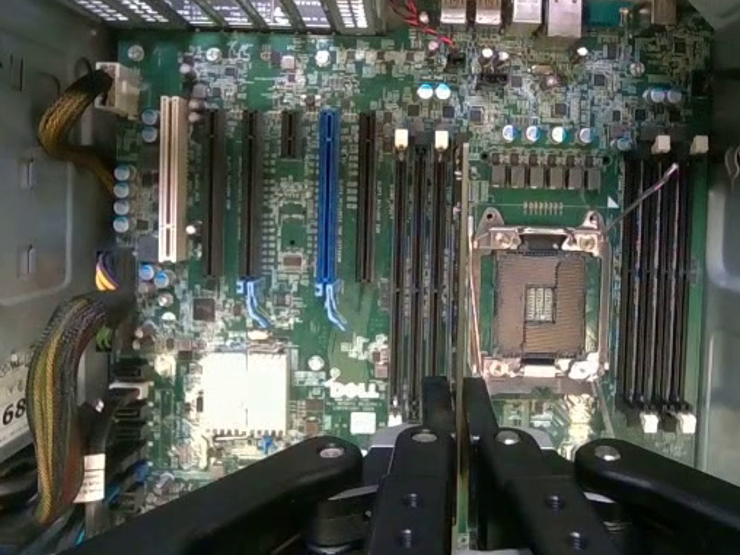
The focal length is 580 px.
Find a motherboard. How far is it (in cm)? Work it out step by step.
Pixel: (354, 219)
Edge pixels: (138, 269), (704, 230)
Apparent span = √((704 - 138)² + (269 - 230)²) = 567 px
Actual span ≈ 30.7 cm
Depth = focal length × actual span / apparent span = 580 × 30.7 / 567 = 31.4 cm
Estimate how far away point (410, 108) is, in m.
0.31
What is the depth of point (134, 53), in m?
0.30
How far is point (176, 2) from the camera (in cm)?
26.8
